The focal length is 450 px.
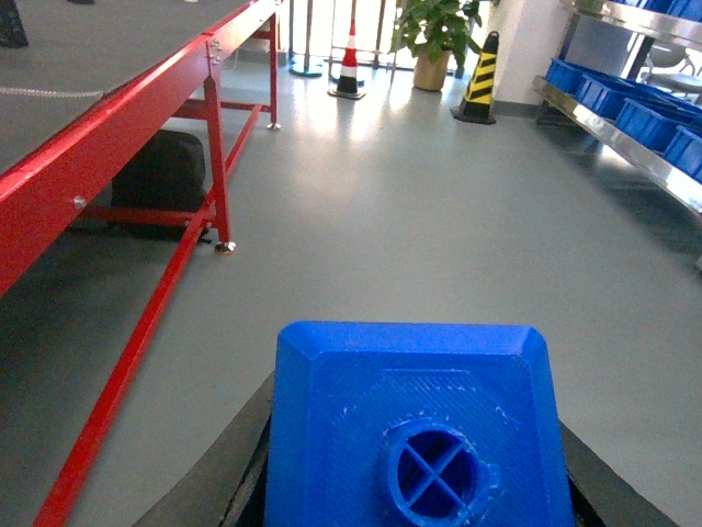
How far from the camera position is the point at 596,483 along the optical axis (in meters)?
0.062

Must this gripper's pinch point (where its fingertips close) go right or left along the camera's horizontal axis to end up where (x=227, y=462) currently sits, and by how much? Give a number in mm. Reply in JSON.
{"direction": "left", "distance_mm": 27}

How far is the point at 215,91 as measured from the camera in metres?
1.378

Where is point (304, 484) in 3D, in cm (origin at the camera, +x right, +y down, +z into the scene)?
(-0.8, 3.0, 6.2)

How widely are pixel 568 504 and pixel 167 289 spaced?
1.441 metres

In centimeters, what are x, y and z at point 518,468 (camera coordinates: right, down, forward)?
(2.4, 3.0, 6.7)

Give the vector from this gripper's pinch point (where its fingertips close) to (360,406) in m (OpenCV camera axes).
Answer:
(-0.009, -0.003, -0.036)

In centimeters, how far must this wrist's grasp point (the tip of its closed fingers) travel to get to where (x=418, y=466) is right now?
3.8

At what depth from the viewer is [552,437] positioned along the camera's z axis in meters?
0.068

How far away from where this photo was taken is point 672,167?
2.045m

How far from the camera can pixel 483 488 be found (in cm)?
6.3

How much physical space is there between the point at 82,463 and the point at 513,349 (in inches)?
43.56

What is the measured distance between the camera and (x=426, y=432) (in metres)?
0.064

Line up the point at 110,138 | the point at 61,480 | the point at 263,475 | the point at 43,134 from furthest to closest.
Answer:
the point at 61,480 > the point at 110,138 > the point at 43,134 > the point at 263,475

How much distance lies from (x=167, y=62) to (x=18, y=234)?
2.153 ft

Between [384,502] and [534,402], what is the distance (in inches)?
1.05

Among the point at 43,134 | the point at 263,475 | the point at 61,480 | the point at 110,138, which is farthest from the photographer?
the point at 61,480

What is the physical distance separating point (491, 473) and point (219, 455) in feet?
0.134

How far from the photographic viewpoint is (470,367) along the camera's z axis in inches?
2.61

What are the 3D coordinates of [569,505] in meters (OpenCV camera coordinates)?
(0.029, 0.032, 0.060)

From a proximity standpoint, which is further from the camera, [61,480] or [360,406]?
[61,480]

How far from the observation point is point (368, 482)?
2.47 inches

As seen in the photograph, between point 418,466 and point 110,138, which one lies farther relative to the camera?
point 110,138

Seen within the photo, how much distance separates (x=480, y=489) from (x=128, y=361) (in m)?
1.248

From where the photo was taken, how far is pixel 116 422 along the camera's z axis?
3.767ft

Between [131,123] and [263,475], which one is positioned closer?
[263,475]

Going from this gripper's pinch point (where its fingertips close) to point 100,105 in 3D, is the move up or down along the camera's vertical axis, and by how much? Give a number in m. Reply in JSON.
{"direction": "up", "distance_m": 0.311}
